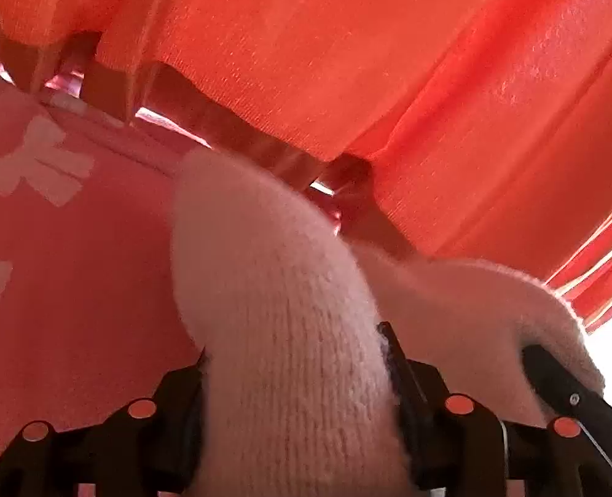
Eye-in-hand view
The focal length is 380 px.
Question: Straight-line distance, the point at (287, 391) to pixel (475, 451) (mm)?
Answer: About 47 mm

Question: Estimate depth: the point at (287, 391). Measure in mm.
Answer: About 89 mm

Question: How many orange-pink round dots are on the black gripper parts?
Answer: Four dots.

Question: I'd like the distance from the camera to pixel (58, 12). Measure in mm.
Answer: About 223 mm

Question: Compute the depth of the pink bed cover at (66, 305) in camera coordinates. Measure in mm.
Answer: About 207 mm

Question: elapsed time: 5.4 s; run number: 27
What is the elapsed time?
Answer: The elapsed time is 5.4 s.

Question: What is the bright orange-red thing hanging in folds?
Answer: It looks like a curtain.

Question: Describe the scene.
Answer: A pale, fuzzy knitted item stands up in the foreground between the black gripper parts, with more pale fabric to its right. Behind it are a reddish-pink cloth with a light pattern on the left and bright orange-red curtain-like fabric hanging in folds above. Bright light shows through gaps near the fabric's lower edge and at the right.

